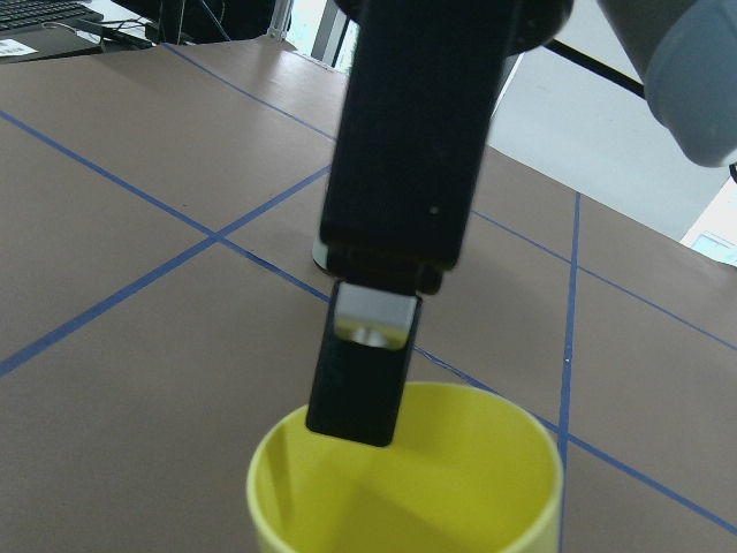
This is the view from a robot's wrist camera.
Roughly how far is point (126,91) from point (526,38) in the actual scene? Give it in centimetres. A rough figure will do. 73
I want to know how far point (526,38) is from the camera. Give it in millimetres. 159
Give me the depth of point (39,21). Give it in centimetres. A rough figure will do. 103
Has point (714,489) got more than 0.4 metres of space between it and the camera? yes
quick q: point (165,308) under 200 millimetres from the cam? no
